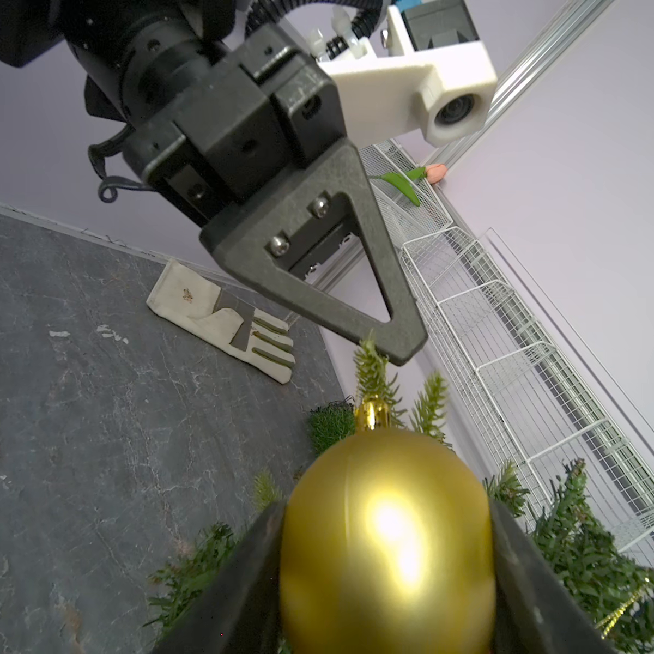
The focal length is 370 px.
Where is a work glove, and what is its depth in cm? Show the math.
Location: (226, 328)
Opposite edges: (156, 282), (294, 358)
Size in the image = sqrt((294 - 156)^2 + (358 - 282)^2) = 158 px
True size: about 26.1 cm
Depth = focal length * true size / size in the image = 370 * 26.1 / 158 = 61.1 cm
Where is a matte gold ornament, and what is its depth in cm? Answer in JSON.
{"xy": [385, 544], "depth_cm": 7.2}
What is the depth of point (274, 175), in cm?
11.1
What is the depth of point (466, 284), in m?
0.662
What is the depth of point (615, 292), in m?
0.523
